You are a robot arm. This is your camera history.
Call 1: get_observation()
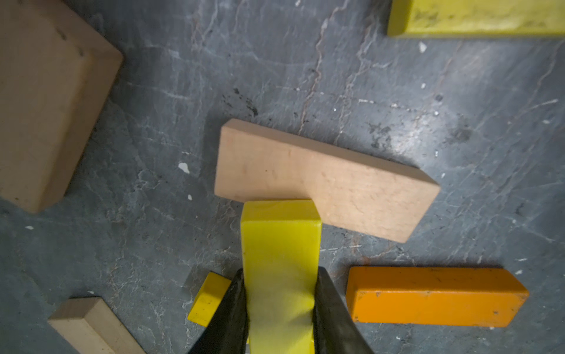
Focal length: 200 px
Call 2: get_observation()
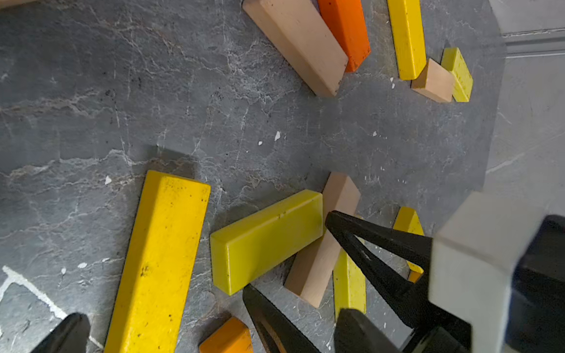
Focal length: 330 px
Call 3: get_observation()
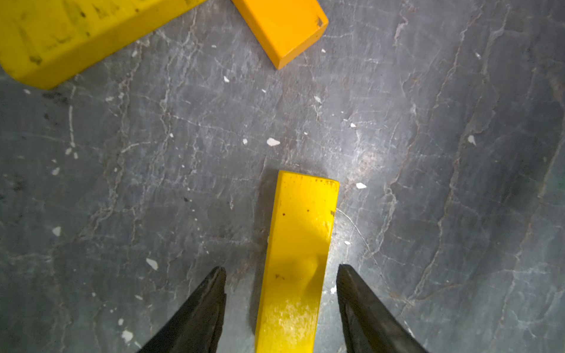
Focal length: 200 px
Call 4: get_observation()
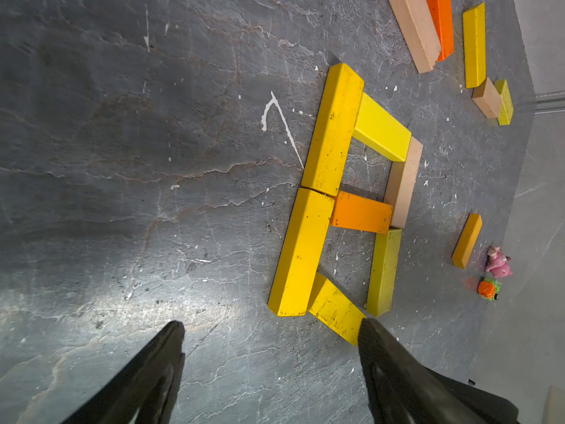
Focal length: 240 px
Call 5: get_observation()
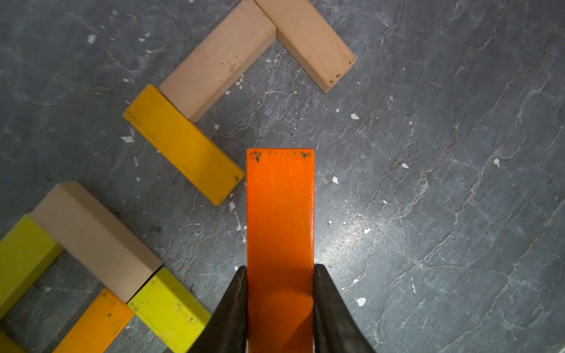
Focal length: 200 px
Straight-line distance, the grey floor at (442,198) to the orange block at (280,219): 156 millimetres.
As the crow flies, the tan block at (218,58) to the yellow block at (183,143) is 61 millimetres.
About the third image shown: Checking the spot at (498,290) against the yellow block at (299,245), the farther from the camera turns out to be the spot at (498,290).
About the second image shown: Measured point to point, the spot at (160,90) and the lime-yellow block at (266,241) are 97 millimetres apart.
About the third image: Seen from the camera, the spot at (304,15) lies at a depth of 85 millimetres.
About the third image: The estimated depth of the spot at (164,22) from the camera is 88 millimetres.
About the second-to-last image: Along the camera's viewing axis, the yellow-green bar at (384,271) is 257 millimetres out.
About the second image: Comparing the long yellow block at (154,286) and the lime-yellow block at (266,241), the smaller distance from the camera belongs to the long yellow block.
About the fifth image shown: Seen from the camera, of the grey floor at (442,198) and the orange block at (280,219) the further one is the grey floor.
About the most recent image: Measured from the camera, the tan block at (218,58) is 137 millimetres away.
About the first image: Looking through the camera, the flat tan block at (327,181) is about 78 millimetres away.
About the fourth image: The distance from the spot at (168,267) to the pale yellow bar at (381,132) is 199 millimetres.
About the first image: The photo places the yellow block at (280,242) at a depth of 71 millimetres.
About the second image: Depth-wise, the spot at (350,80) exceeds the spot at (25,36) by 175 millimetres.
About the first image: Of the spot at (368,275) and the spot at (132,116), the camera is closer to the spot at (132,116).
